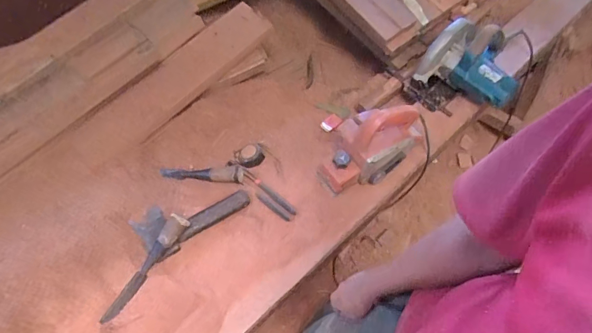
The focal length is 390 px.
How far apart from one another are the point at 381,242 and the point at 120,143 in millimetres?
1117

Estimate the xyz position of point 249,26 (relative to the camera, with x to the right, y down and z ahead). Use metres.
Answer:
(-0.140, -0.426, 1.177)

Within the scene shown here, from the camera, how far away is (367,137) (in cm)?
85.4

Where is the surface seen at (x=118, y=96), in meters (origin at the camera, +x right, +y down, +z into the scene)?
(-0.462, -0.183, 1.005)

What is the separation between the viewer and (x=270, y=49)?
120.9cm

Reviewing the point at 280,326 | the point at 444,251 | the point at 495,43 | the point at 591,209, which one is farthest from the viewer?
the point at 280,326

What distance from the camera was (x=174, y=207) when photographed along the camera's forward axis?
904 mm

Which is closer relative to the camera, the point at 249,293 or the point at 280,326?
the point at 249,293

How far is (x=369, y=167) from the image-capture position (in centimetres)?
87.7

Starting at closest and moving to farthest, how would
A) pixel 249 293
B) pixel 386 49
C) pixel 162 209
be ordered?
pixel 249 293 < pixel 162 209 < pixel 386 49

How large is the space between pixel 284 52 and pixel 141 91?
1.509 ft

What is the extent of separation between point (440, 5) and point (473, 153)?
941 millimetres

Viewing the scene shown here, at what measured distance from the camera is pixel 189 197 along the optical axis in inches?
36.40

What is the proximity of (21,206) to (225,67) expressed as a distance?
616 mm

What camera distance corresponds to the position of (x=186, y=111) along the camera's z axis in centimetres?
107.3

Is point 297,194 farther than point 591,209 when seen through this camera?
Yes

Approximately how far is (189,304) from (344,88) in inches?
32.27

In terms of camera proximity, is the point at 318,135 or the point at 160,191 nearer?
the point at 160,191

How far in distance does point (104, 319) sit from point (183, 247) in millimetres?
199

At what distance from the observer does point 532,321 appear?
22.7 cm

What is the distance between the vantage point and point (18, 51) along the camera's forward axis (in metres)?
1.104

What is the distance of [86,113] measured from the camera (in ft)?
3.198

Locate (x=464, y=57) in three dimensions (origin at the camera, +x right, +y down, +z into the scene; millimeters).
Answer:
(442, -287, 1016)
